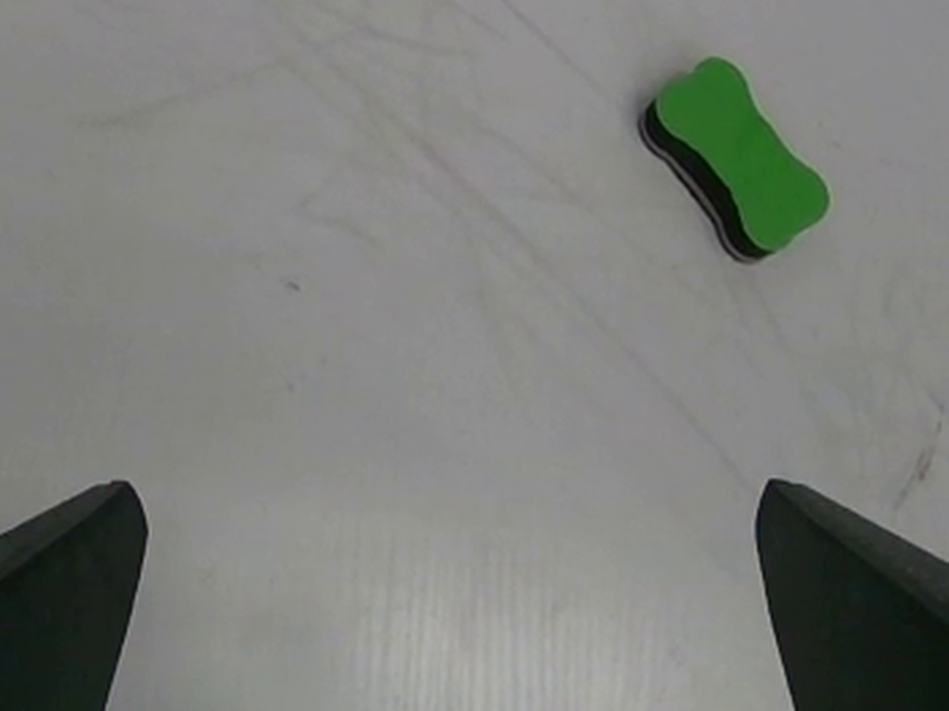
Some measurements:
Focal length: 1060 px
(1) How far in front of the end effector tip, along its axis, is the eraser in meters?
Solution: 0.223
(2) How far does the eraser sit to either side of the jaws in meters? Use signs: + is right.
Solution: +0.102
